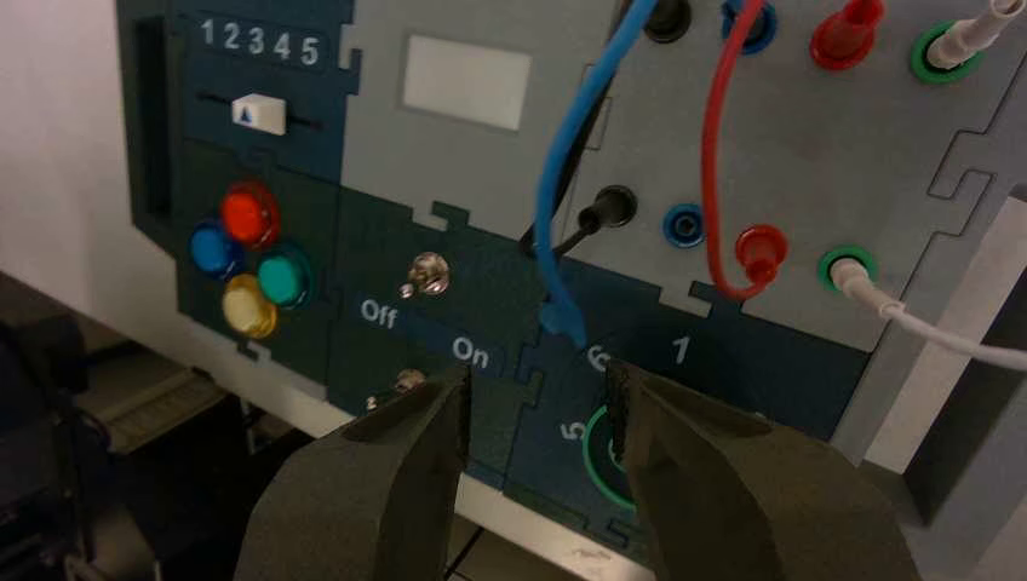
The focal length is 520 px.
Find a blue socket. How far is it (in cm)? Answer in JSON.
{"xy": [682, 223], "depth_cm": 16.1}
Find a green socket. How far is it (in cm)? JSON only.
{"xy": [848, 268], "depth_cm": 13.6}
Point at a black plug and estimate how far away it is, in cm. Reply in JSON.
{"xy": [607, 210], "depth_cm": 15.5}
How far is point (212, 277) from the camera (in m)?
0.267
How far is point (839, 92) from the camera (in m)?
0.136
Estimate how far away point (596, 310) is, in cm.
18.1
